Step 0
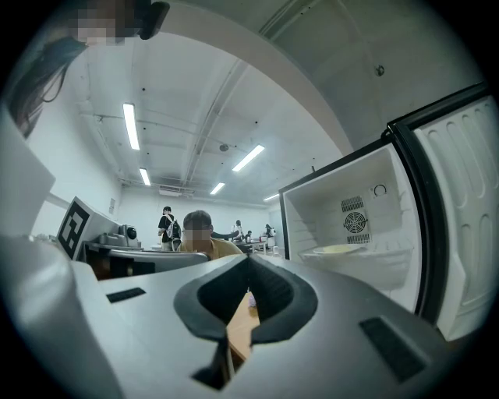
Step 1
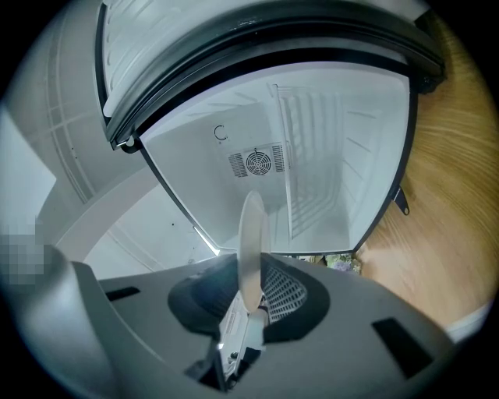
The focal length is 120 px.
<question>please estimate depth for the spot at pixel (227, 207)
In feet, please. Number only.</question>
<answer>1.4</answer>
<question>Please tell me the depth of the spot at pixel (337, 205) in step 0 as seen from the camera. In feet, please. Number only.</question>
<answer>1.4</answer>
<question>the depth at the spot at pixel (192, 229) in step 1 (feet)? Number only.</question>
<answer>10.2</answer>
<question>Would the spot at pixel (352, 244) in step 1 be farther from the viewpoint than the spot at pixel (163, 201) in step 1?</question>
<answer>No.</answer>
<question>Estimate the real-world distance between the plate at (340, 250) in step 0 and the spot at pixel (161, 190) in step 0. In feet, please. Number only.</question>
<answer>18.3</answer>
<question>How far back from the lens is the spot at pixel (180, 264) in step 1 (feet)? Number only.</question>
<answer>8.2</answer>
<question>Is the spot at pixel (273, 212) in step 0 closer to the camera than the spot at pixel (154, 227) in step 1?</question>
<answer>No.</answer>
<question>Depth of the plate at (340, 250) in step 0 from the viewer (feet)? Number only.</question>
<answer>0.9</answer>
